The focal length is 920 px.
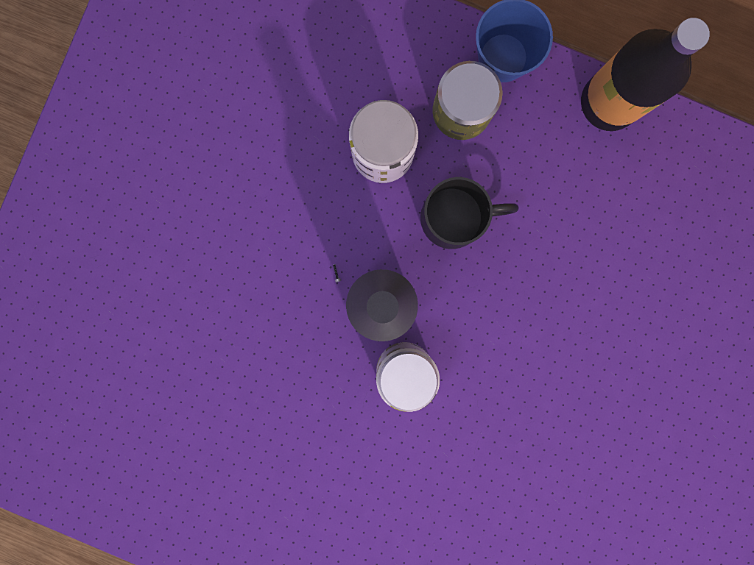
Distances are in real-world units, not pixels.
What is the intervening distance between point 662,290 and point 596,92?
26.6 centimetres

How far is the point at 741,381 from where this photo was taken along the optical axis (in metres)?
1.15

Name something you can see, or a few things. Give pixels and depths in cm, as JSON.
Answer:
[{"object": "bottle", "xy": [642, 75], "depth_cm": 94.2}, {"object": "cup", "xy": [513, 38], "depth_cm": 115.0}]

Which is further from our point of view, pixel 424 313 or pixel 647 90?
pixel 424 313

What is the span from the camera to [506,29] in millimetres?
1133

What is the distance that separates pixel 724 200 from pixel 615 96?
0.795ft

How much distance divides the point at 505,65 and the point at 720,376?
475 mm

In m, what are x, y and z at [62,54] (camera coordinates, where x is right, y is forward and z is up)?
(-0.656, 1.913, 0.478)

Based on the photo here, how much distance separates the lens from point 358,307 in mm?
933

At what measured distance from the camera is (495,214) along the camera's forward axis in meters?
1.12

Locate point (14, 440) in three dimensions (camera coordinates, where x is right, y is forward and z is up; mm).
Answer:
(-455, 1149, -198)

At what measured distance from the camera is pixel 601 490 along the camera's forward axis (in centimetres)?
114.8

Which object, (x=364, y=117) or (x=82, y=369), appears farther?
(x=82, y=369)

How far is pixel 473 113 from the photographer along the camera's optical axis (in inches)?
41.04

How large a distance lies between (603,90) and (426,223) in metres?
0.25

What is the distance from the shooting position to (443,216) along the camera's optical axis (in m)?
1.15

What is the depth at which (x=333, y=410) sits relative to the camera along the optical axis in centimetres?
114.9

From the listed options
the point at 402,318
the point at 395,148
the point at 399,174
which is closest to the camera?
the point at 402,318
